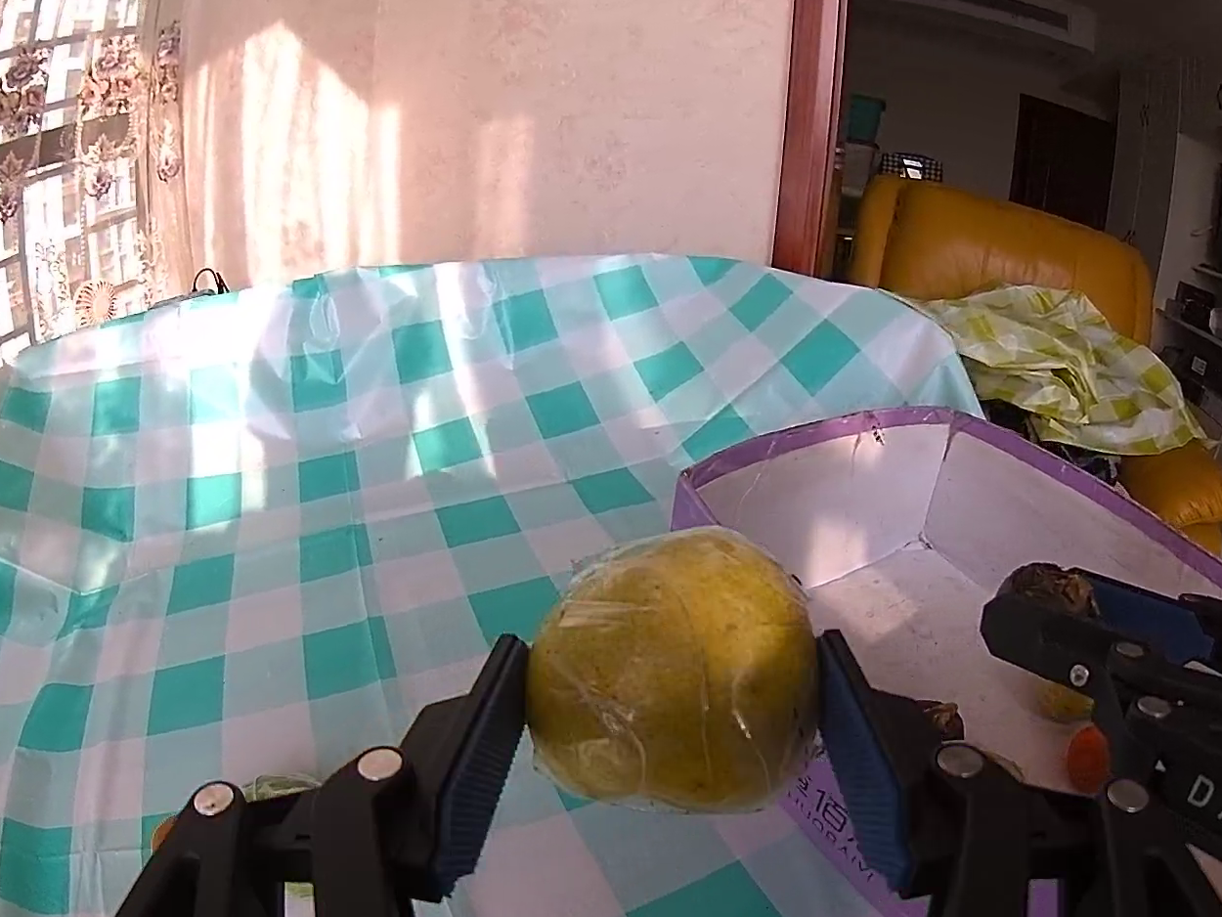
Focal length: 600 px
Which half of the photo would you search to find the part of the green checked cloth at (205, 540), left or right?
left
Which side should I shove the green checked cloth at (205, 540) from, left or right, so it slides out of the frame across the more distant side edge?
left
